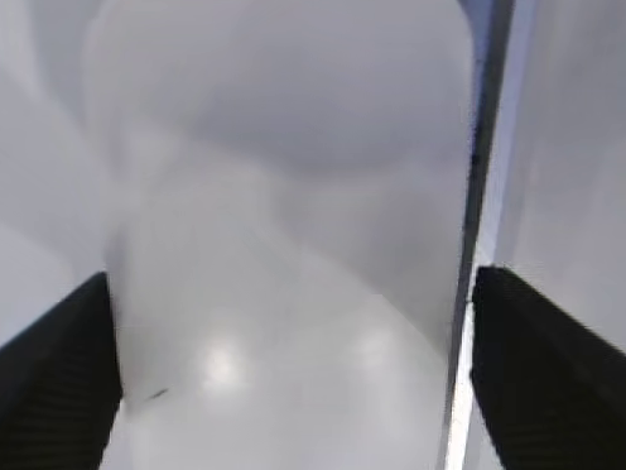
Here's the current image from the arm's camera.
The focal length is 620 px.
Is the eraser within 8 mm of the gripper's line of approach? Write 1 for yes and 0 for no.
0

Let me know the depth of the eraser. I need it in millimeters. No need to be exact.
About 113 mm from the camera.

